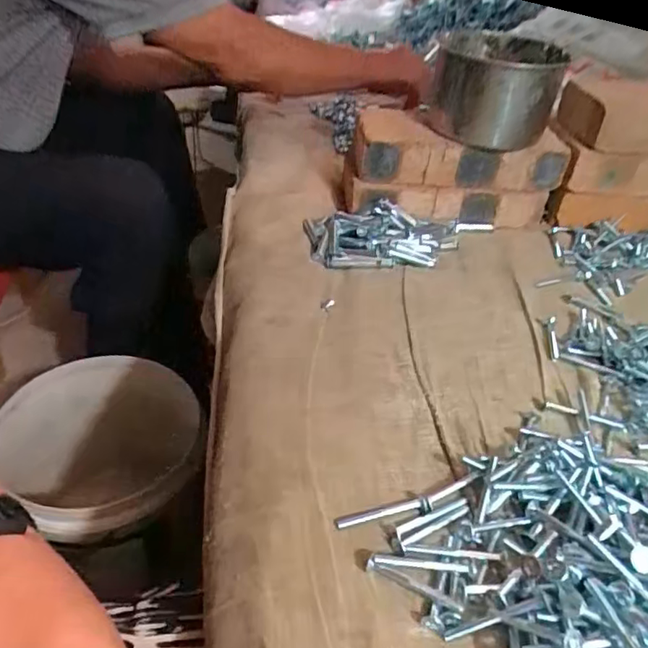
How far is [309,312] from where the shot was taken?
508 millimetres

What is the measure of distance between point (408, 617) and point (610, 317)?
365 millimetres

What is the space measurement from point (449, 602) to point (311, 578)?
2.97 inches

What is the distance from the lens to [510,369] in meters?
0.457

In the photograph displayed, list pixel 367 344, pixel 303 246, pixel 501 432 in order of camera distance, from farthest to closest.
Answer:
pixel 303 246
pixel 367 344
pixel 501 432

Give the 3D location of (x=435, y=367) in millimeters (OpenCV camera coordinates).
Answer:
(89, 35, 447)

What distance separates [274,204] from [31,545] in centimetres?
49.6

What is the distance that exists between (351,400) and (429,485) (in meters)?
0.088

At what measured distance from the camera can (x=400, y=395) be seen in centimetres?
42.1

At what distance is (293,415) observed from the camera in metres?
0.408

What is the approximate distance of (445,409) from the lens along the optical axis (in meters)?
0.413

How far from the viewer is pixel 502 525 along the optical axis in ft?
1.091

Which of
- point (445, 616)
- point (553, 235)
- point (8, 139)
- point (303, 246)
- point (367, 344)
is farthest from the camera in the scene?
point (8, 139)

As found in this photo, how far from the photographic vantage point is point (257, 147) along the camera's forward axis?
0.818 m

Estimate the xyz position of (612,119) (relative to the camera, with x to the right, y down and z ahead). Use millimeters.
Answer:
(308, -218, 599)

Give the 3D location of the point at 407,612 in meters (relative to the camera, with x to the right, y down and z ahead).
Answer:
(0.045, 0.154, 0.299)

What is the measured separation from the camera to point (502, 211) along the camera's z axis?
2.181 feet

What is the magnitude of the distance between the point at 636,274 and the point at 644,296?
5.1 centimetres

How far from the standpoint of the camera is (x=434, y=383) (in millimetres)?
433

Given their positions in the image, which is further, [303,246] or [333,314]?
[303,246]

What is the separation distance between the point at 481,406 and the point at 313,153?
1.730 feet

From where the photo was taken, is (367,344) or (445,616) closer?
(445,616)
